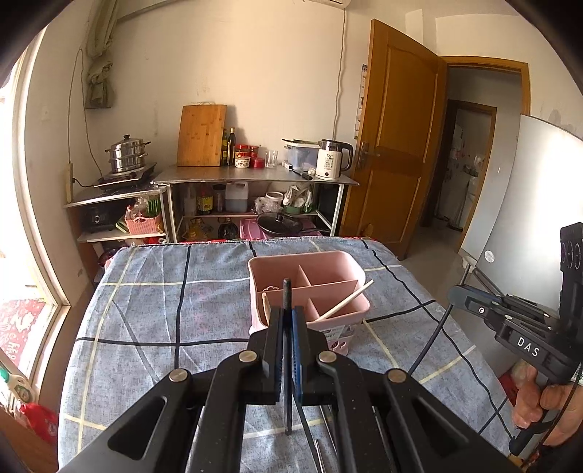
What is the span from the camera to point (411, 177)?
149.7 cm

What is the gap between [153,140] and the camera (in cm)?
121.3

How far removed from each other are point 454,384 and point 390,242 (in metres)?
1.706

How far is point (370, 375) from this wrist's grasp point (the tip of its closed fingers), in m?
0.067

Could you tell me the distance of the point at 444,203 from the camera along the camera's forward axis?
9.437 feet

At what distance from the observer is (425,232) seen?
9.001 ft

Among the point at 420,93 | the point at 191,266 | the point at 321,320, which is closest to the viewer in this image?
the point at 321,320

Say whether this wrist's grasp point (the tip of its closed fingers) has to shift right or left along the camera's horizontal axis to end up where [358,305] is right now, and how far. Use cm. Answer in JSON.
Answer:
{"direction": "right", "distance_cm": 9.8}

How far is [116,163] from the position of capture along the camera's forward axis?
3.099ft

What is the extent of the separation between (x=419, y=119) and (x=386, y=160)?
0.473 m

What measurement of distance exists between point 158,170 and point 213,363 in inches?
60.19

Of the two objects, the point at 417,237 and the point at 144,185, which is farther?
the point at 417,237

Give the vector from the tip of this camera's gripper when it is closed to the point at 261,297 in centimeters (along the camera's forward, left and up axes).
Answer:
(13.2, 3.3, -1.6)

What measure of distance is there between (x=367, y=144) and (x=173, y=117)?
1.330 metres

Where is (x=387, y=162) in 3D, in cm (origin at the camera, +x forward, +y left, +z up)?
(138.3, -69.9, 65.9)

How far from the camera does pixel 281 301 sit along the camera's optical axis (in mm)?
274

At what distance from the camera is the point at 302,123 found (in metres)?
1.441

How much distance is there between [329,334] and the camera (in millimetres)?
278

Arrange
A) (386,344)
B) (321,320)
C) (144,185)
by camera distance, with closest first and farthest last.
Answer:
(321,320) < (386,344) < (144,185)

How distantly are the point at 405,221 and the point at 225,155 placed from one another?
1539mm

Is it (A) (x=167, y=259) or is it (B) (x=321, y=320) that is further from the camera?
(A) (x=167, y=259)

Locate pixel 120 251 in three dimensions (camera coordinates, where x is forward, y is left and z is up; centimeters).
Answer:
(48.6, 46.0, 1.0)

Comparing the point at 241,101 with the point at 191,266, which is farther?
the point at 241,101

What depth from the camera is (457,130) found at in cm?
224.8

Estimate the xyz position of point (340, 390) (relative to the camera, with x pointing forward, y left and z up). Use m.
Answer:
(0.063, -0.017, -0.045)

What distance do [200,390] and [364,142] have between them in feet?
5.025

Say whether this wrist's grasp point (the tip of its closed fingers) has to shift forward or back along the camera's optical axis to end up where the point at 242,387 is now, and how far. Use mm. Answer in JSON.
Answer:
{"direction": "back", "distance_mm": 64}
